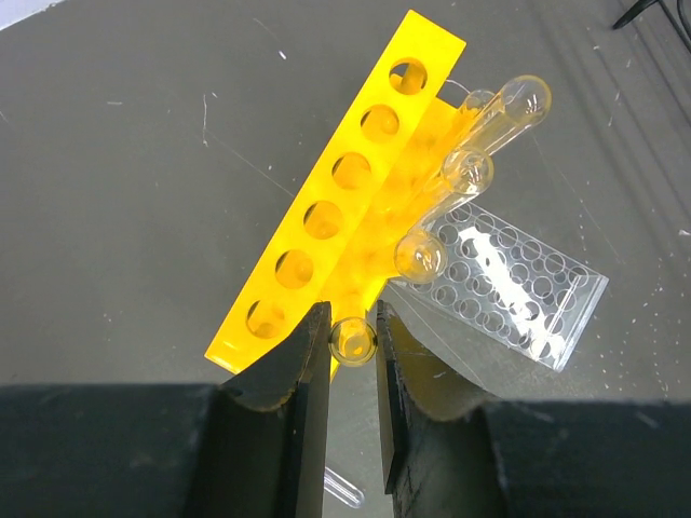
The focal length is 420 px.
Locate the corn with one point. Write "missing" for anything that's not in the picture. missing
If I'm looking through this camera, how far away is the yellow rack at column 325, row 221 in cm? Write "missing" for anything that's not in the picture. 23.9 cm.
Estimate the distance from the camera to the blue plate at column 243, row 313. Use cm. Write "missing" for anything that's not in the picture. missing
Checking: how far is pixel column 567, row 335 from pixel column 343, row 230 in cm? 17.9 cm.
